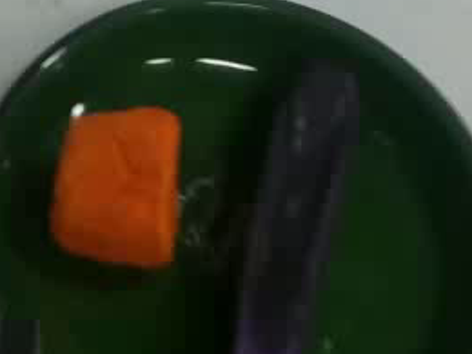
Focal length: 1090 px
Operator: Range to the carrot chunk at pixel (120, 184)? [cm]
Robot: 43.0 centimetres
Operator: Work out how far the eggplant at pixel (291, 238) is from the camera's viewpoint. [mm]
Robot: 439 millimetres
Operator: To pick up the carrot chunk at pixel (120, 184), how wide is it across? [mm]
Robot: 50 millimetres
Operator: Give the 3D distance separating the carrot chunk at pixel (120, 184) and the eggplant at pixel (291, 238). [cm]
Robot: 7.2 centimetres
